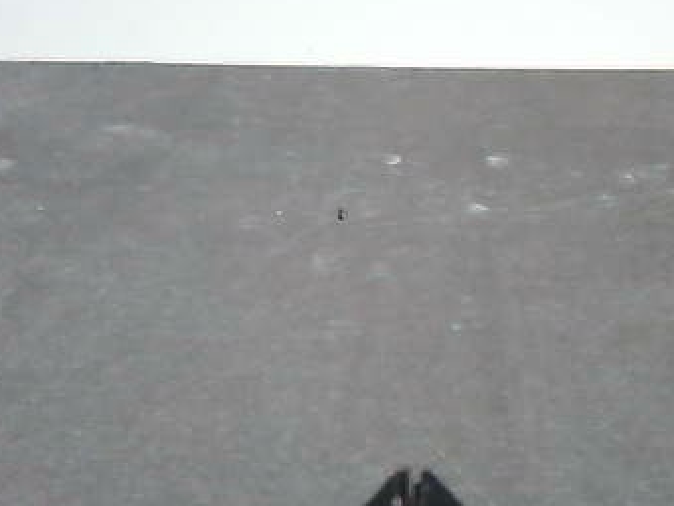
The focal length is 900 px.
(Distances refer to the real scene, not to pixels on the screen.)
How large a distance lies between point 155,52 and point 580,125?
34.7cm

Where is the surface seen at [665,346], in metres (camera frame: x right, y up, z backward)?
(0.139, -0.040, -0.370)

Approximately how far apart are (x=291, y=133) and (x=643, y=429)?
350 mm

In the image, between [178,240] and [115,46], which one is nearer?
[178,240]

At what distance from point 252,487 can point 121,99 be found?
0.43m

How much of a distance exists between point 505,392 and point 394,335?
2.38 inches

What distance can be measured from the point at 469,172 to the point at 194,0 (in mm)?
304

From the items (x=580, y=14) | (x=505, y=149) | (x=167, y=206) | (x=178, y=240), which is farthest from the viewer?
(x=580, y=14)

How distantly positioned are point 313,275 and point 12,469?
16.7 centimetres

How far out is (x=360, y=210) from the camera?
1.640ft

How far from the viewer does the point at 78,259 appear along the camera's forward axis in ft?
1.49

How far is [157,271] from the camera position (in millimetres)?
441

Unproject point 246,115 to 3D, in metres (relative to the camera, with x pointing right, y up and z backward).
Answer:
(-0.062, 0.095, -0.639)

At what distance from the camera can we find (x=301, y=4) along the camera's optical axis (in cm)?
72.5

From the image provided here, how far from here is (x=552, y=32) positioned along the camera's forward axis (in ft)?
2.36

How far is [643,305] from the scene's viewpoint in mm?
402

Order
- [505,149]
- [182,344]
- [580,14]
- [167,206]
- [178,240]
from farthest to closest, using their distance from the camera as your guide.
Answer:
[580,14]
[505,149]
[167,206]
[178,240]
[182,344]

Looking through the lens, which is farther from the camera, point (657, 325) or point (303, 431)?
point (657, 325)

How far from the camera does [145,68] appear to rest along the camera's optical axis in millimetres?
736

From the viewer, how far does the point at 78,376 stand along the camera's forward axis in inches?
14.38

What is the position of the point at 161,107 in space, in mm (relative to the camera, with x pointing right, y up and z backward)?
(-122, 101, -655)

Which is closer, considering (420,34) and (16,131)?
(16,131)

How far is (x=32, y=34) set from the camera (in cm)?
75.1
